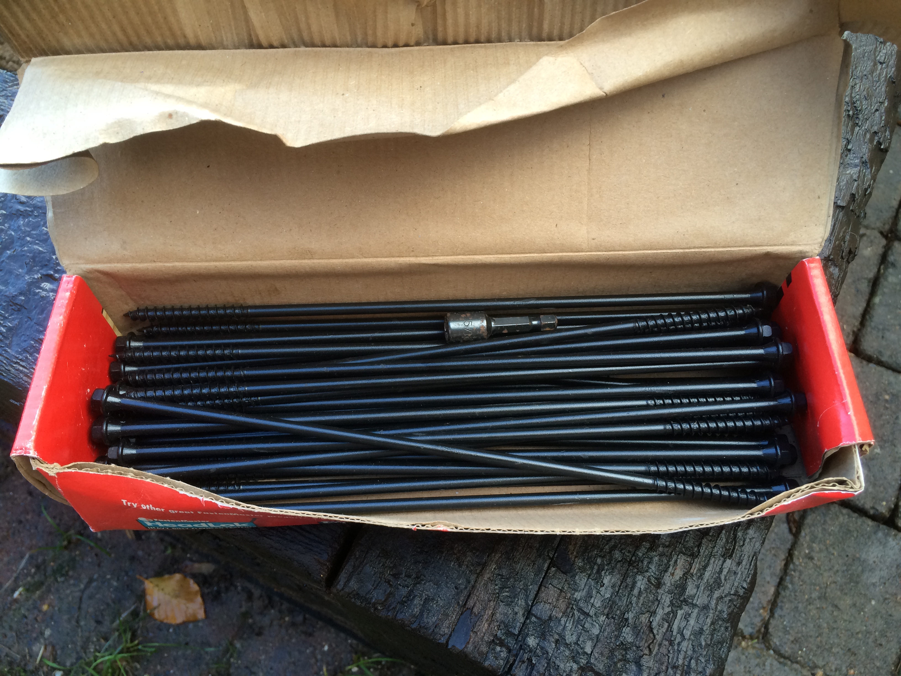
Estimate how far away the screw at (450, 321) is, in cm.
30.8
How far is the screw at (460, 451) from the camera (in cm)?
27.9
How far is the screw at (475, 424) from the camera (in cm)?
28.7
